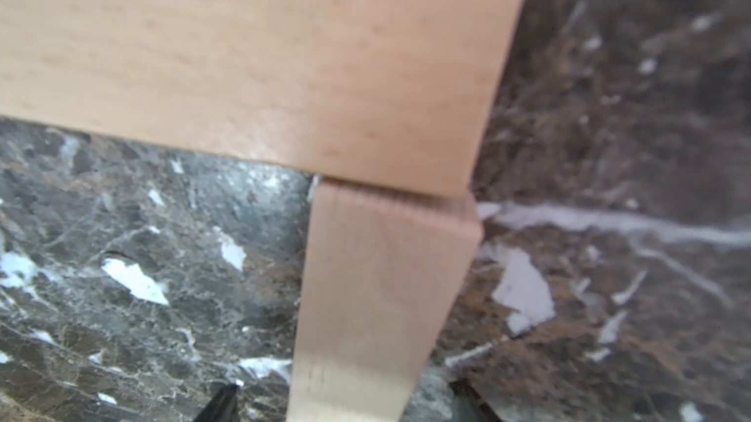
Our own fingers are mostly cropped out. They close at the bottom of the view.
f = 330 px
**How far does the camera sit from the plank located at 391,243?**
5.9 cm

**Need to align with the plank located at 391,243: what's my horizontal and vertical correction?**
right: 0.8 cm, then up: 5.8 cm

